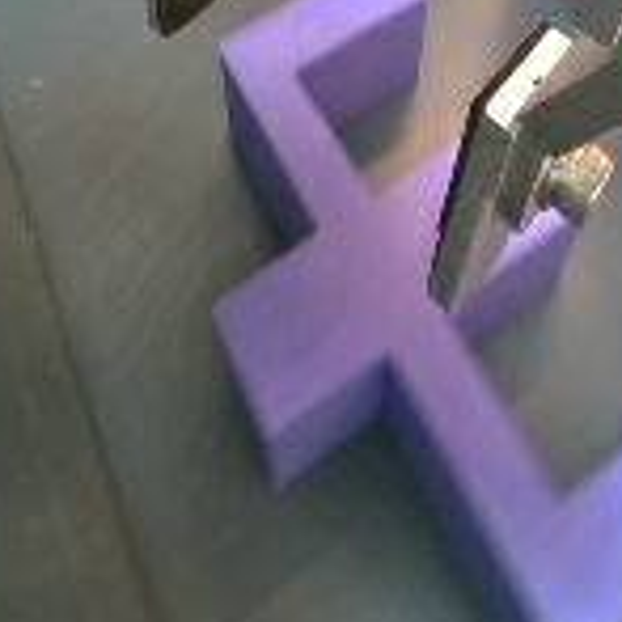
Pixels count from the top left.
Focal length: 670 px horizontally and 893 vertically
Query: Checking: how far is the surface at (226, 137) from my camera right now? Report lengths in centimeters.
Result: 22.8 cm
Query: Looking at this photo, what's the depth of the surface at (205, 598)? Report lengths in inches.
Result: 6.7 in
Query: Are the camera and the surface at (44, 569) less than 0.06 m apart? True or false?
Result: False
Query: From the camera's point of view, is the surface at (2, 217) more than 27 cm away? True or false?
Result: False
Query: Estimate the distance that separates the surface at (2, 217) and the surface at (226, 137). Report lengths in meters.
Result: 0.076 m
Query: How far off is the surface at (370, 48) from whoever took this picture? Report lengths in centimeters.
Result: 21.3 cm
